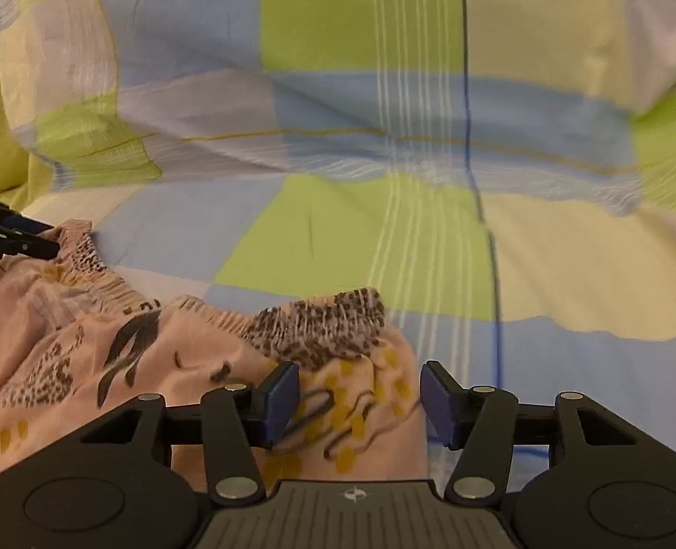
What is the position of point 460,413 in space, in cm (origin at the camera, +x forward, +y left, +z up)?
(9.2, -3.0, -3.5)

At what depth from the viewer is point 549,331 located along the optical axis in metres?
0.19

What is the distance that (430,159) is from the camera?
1.131ft

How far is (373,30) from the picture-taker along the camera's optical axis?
0.29 metres

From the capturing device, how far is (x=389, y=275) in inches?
9.40

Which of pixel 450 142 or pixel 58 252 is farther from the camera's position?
pixel 450 142

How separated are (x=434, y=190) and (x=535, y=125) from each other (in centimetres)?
12.3

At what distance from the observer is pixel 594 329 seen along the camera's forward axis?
183 mm

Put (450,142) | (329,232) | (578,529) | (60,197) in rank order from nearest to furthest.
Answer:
1. (578,529)
2. (329,232)
3. (450,142)
4. (60,197)

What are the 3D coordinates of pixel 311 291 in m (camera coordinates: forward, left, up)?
(0.235, 0.016, -0.010)

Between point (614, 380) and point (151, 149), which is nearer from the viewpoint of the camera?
point (614, 380)

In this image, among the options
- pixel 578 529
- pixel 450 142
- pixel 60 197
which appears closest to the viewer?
pixel 578 529

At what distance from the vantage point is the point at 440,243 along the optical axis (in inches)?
10.08

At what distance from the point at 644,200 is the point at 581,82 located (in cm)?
11.9

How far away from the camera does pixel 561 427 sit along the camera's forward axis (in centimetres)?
7.1

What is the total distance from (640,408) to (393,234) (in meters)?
0.19

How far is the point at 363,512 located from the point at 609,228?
28.8cm

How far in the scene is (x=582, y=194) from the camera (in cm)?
28.9

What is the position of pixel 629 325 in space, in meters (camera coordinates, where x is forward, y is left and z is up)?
(0.180, -0.161, -0.028)

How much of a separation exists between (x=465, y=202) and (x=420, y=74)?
0.396 ft

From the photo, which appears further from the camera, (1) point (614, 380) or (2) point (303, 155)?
(2) point (303, 155)

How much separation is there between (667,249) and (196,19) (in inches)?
16.93

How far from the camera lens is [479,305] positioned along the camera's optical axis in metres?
0.21
